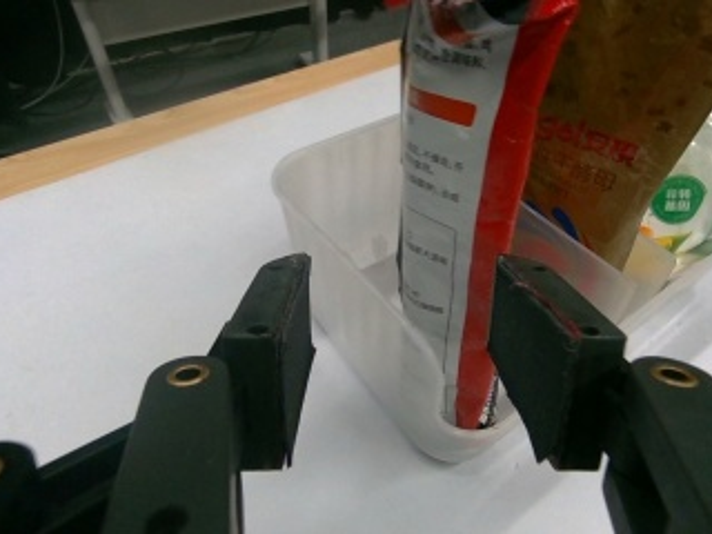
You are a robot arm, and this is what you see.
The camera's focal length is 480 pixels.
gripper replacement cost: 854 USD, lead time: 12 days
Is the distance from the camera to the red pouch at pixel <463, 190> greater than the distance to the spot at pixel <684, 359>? No
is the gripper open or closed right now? Open
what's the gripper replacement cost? 854 USD
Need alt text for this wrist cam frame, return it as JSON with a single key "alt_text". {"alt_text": "Black two-finger gripper reaching toward a red and white packet standing in a translucent plastic bin on a white table"}
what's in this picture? A black gripper is positioned around a red and white packet standing in a translucent plastic bin on a white table, with other packaged goods behind it to the right.
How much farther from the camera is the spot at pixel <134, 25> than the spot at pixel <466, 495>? Around 126.4 cm
